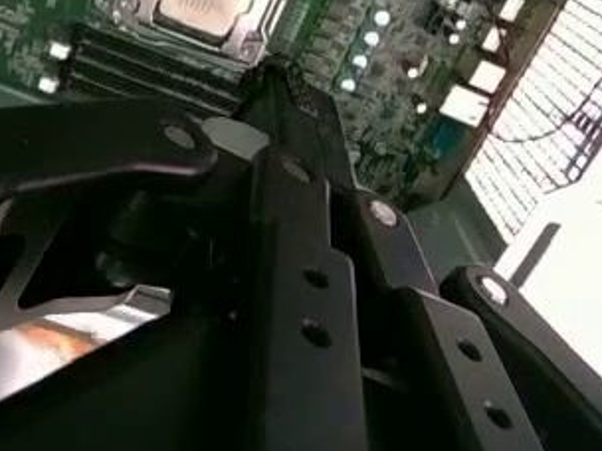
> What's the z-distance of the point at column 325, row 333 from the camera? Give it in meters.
0.088
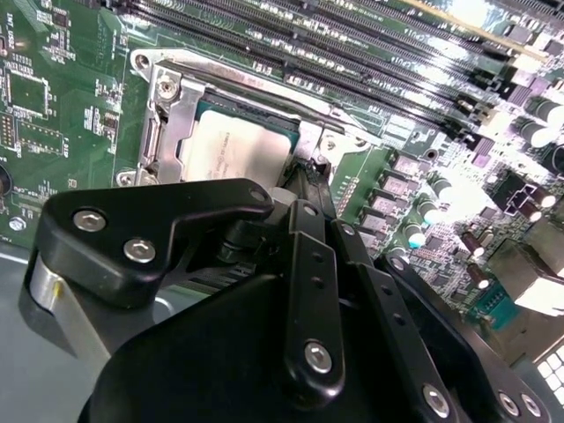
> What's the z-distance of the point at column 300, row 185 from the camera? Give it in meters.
0.147
